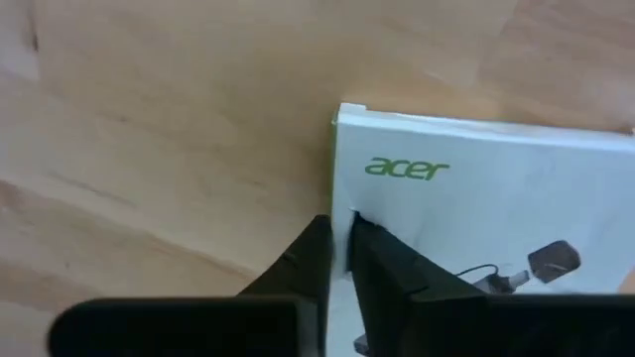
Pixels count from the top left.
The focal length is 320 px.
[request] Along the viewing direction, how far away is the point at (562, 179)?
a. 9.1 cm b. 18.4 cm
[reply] a
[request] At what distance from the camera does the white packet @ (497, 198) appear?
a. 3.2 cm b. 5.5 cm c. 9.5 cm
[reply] c
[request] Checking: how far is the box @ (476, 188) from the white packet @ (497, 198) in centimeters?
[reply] 0.8 cm
